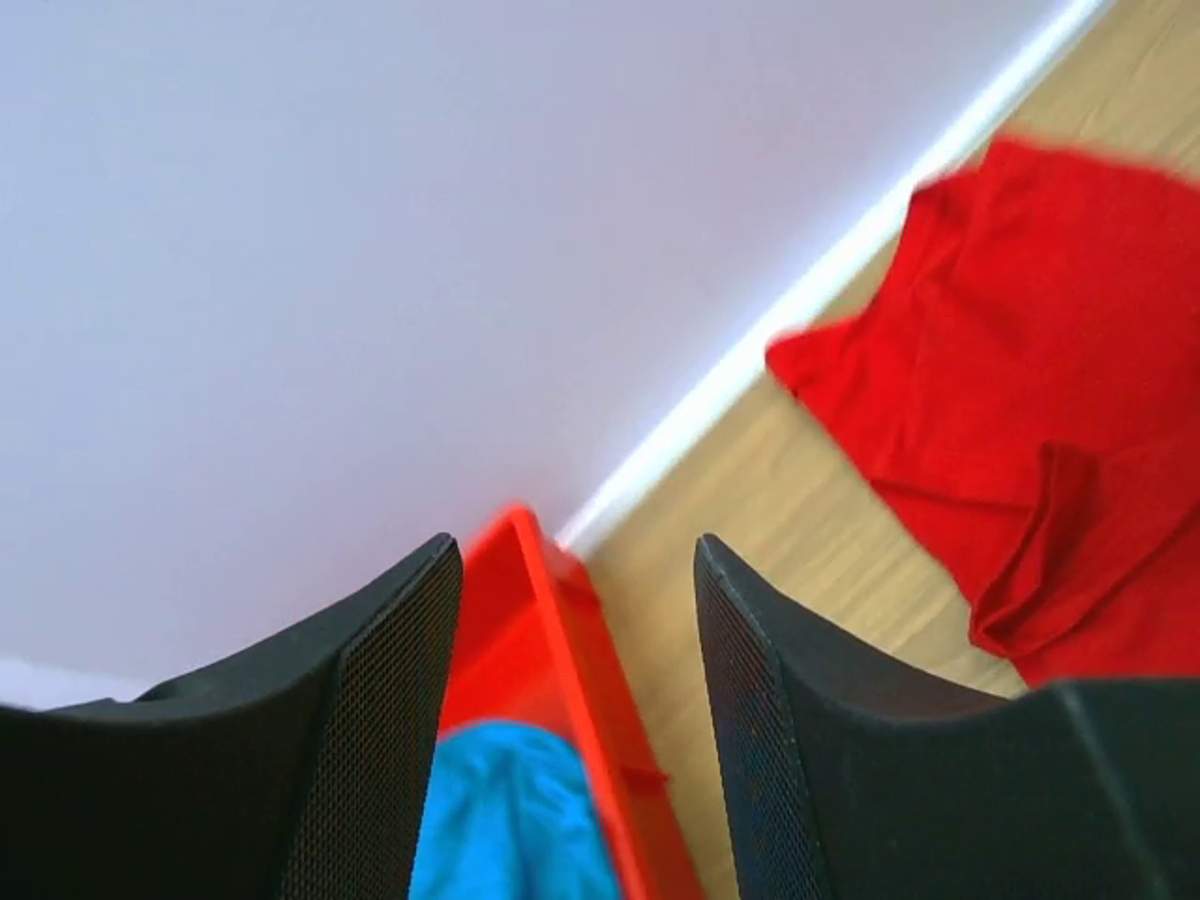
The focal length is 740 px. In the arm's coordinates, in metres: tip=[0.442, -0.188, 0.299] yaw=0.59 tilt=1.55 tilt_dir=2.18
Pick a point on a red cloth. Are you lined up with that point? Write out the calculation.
Red cloth: pixel (1009, 392)
Where the gripper would land, going straight down: (1045, 795)
Gap right in the image ≈ 0.054 m, after correcting for the viewing angle (in raw pixels, the point is left of the landing spot)
Gap up in the image ≈ 0.189 m
Image right, in the arm's axes = (cos(yaw), sin(yaw)) = (cos(0.59), sin(0.59)) = (0.831, 0.556)
Image up, in the arm's axes = (-sin(yaw), cos(yaw)) = (-0.556, 0.831)
Move = gap right * image right + gap up * image up = 0.054 * (0.831, 0.556) + 0.189 * (-0.556, 0.831) = (-0.060, 0.187) m
Target = tip + move = (0.442, -0.188) + (-0.060, 0.187) = (0.382, -0.001) m
Distance to move = sqrt((-0.060)^2 + 0.187^2) = 0.196 m
Lined up (within 0.02 m)? 0.196 >= 0.02, so no
